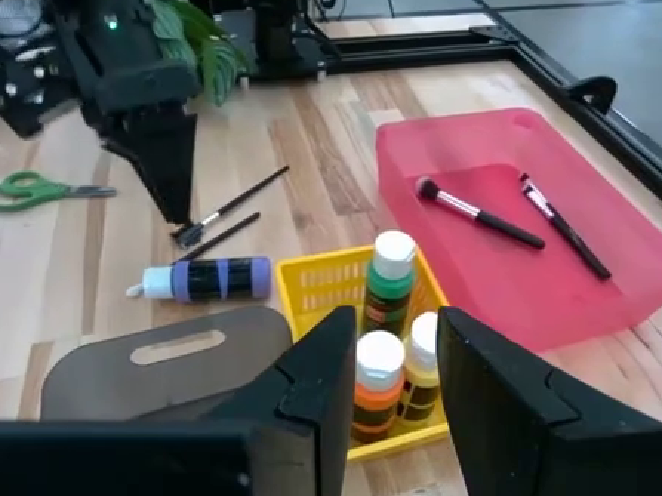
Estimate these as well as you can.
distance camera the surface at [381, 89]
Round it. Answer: In this image, the depth of the surface at [381, 89] is roughly 67 centimeters.
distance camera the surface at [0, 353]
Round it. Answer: In this image, the depth of the surface at [0, 353] is roughly 37 centimeters.
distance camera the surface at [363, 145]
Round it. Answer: In this image, the depth of the surface at [363, 145] is roughly 58 centimeters.
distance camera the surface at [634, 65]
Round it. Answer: In this image, the depth of the surface at [634, 65] is roughly 277 centimeters.
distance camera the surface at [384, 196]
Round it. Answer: In this image, the depth of the surface at [384, 196] is roughly 51 centimeters.
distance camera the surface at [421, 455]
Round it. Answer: In this image, the depth of the surface at [421, 455] is roughly 33 centimeters.
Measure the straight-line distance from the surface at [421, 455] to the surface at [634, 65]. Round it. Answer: The actual distance between the surface at [421, 455] and the surface at [634, 65] is close to 325 centimeters.
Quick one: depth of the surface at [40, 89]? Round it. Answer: Relative to the camera, the surface at [40, 89] sits at a depth of 30 centimeters.
